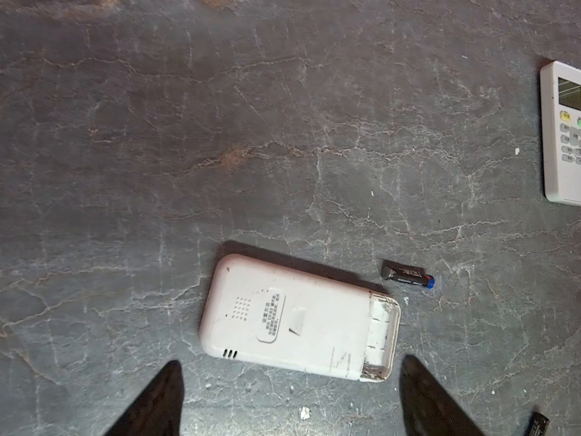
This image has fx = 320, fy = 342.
If every pixel's y is replaced by the image height minus y, which side of the dark battery at 404,274 does the white remote control at 566,143 land on, right or left? -> right
Which of the white remote control at 566,143 or the dark battery at 404,274 would come nearer the other if slid rightward in the camera's view? -> the dark battery
If y increases upward from the bottom of the image, is the y of the white remote control at 566,143 minus the y of the dark battery at 404,274 negative or positive? -> positive
After applying np.flipud to the image, which would appear lower, the dark battery at 404,274 or the white remote control at 566,143? -> the white remote control
